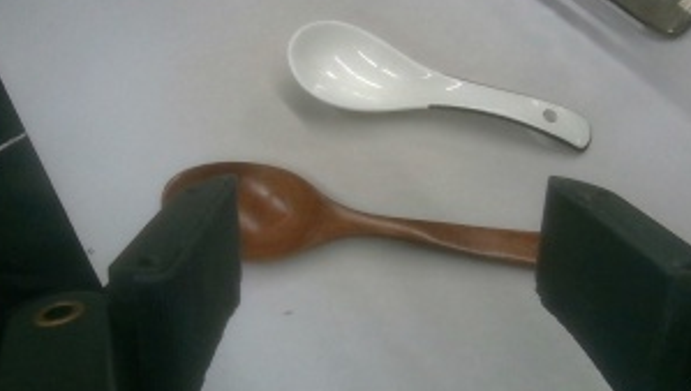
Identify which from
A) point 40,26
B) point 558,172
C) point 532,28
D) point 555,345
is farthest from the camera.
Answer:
point 40,26

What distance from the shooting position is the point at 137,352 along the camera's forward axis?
0.223ft

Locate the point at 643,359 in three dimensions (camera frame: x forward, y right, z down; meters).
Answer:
(0.073, 0.043, 0.024)

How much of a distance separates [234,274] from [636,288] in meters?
0.07

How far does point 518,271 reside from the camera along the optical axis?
196 millimetres

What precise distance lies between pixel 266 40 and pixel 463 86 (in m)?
0.10

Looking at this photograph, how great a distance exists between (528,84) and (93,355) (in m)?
0.21

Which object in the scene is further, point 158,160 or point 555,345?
point 158,160

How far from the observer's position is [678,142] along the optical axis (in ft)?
0.69

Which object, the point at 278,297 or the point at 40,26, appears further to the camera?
the point at 40,26

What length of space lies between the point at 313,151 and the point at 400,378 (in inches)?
3.95

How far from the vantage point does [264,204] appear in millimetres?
196

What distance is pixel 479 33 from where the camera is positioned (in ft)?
0.79

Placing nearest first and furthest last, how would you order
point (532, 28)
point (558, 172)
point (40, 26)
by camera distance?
point (558, 172)
point (532, 28)
point (40, 26)

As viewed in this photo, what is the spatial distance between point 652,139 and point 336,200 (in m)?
0.14

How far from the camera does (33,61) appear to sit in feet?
0.85

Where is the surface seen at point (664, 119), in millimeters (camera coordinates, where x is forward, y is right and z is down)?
(216, 138, -33)

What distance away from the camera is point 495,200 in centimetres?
20.8

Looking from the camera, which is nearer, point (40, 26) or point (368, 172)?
point (368, 172)

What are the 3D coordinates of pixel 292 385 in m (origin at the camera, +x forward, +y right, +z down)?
(0.187, -0.019, 0.069)

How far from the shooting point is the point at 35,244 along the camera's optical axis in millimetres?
265

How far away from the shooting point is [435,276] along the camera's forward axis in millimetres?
198

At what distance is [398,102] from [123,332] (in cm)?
16.8
